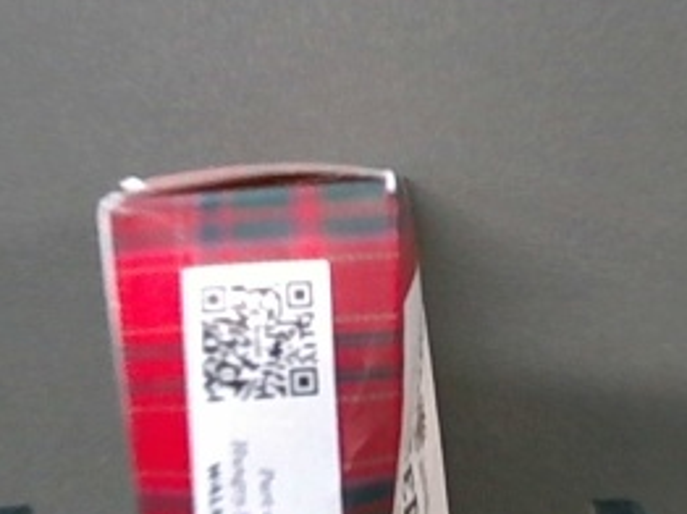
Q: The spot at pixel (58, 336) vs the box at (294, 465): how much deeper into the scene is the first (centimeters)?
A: approx. 10.7 cm
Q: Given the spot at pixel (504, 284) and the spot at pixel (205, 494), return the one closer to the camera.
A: the spot at pixel (205, 494)
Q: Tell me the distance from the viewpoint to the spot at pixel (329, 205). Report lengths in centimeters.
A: approx. 12.9 cm
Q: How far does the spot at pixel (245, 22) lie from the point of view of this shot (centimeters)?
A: approx. 23.0 cm
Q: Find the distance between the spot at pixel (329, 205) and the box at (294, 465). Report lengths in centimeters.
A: approx. 3.3 cm
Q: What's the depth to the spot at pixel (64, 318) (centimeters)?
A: approx. 23.8 cm
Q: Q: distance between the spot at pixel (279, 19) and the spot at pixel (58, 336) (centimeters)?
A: approx. 8.9 cm
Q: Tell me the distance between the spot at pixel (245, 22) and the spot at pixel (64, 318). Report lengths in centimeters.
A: approx. 8.0 cm
